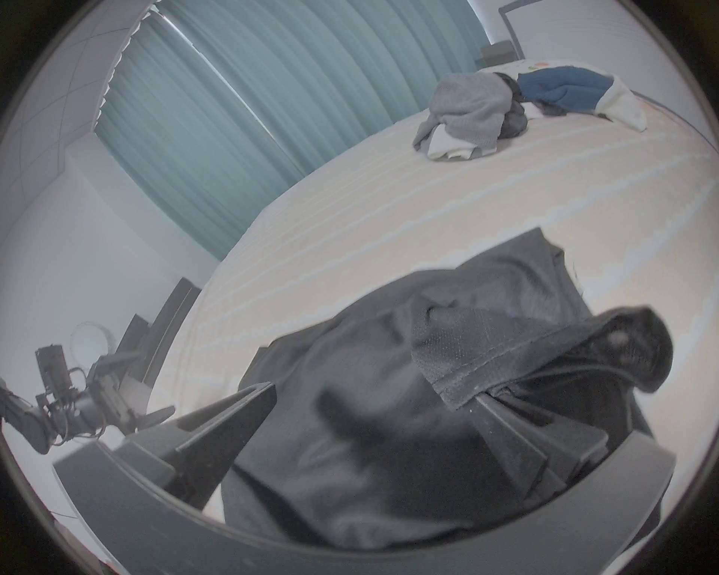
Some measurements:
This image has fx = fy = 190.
<question>Which one is closer to the lens, the spot at (410, 128) or the spot at (218, 236), in this image? Answer in JSON.</question>
<answer>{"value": "spot at (410, 128)"}</answer>
<question>Is the distance from the camera to the spot at (255, 141) smaller than the distance from the camera to the spot at (400, 303)? Answer in JSON.</question>
<answer>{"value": false}</answer>
<question>what depth is the spot at (341, 410) at
Give it in cm. Answer in JSON.</question>
<answer>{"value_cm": 11.4}</answer>
<question>What's the distance to the spot at (427, 234) from the camera position? Give it in cm. Answer in JSON.</question>
<answer>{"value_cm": 19.7}</answer>
<question>distance camera the spot at (516, 182)
Give it in cm. Answer in JSON.</question>
<answer>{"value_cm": 16.7}</answer>
<question>how far is it the spot at (255, 141) to the spot at (410, 128)
Give it in cm. Answer in JSON.</question>
<answer>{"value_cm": 127.4}</answer>
